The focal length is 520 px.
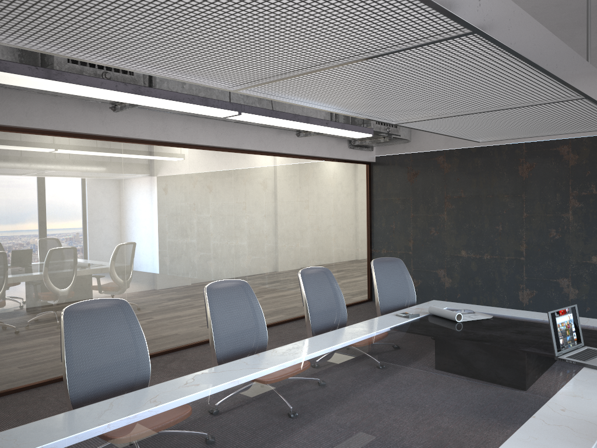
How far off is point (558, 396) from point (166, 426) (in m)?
1.82

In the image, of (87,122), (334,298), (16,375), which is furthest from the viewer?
(87,122)

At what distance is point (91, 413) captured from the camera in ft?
7.66

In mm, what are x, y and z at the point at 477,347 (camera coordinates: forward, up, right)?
(3324, -796, 1153)

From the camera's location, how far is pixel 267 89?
2.83 metres

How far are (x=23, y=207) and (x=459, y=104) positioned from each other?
3.94m

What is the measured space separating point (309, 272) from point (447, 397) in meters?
1.93

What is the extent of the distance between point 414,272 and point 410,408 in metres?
6.37

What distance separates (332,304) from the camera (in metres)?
4.28

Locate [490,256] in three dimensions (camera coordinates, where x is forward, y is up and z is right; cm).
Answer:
(770, -49, 286)

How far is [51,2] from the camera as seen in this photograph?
5.25ft

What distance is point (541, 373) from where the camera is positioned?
2801 millimetres

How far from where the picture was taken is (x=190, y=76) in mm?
2527

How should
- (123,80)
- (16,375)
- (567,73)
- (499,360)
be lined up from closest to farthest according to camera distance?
(567,73)
(499,360)
(123,80)
(16,375)

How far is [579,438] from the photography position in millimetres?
2013

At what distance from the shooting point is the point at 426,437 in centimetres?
205

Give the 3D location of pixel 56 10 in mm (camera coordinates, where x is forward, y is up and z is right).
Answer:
(1666, 689, -779)

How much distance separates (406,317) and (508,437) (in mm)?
2194

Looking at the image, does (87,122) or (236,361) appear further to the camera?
(87,122)

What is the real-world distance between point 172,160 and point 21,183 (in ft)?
5.53

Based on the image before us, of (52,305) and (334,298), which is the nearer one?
(334,298)

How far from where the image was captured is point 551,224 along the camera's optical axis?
7.12 meters
